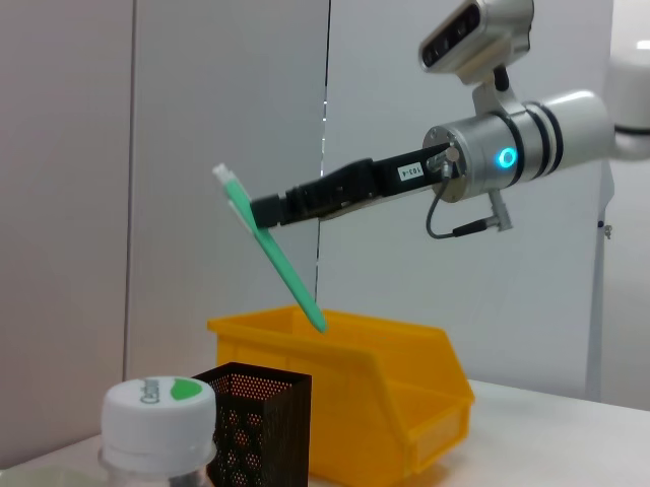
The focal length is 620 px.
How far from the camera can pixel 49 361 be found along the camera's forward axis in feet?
1.85

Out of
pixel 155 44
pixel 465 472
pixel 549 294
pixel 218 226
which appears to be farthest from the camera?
pixel 549 294

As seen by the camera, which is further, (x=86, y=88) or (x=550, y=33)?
(x=550, y=33)

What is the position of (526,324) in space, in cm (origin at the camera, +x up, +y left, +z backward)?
(-10.9, -29.1, -86.9)

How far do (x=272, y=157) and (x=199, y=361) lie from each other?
295mm

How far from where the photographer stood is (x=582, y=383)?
2.755 feet

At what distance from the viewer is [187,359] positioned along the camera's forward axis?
0.73m

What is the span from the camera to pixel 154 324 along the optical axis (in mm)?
676

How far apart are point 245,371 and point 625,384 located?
69.87 inches

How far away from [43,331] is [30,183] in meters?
0.13

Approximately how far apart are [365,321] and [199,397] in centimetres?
47.0

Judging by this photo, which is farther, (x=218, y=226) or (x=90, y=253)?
(x=218, y=226)

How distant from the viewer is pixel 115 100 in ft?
1.99

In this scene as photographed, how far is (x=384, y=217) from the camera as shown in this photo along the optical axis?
37.21 inches

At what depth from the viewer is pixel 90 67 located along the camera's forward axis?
579mm

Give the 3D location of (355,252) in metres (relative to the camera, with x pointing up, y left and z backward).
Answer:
(-0.009, -0.059, -0.966)

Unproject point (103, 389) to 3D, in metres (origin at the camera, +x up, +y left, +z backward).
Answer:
(-0.142, 0.213, -0.619)

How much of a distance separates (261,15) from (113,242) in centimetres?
37.7

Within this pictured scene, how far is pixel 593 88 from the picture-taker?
0.82 m

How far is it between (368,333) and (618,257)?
4.929 feet

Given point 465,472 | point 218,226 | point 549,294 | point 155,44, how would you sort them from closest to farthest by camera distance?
1. point 465,472
2. point 155,44
3. point 218,226
4. point 549,294

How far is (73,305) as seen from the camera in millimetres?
581

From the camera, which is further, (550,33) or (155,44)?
(550,33)
